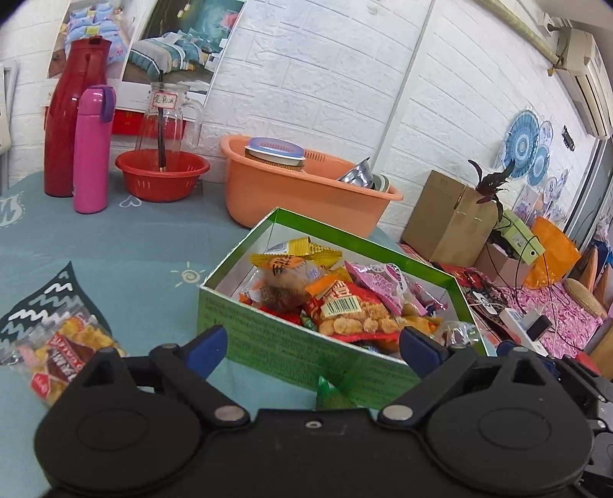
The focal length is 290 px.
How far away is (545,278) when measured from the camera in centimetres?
94.5

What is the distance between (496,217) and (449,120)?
0.329 m

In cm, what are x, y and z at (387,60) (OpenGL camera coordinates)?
(17.9, 49.1, -55.1)

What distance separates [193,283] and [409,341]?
0.254 metres

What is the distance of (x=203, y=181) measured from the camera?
57.2cm

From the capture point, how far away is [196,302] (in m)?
0.279

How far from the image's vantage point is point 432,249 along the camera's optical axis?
776 mm

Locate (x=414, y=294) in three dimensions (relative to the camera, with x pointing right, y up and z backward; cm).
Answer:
(12.5, -4.0, -34.0)

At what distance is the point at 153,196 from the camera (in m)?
0.417

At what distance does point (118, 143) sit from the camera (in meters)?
0.441

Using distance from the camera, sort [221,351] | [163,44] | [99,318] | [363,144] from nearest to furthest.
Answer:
1. [221,351]
2. [99,318]
3. [163,44]
4. [363,144]

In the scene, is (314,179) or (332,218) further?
(332,218)

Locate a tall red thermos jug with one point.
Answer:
(75, 115)

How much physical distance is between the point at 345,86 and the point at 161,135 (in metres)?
0.416

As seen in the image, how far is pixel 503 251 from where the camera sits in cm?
81.1

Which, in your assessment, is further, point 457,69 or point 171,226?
point 457,69

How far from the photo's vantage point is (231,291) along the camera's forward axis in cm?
29.3
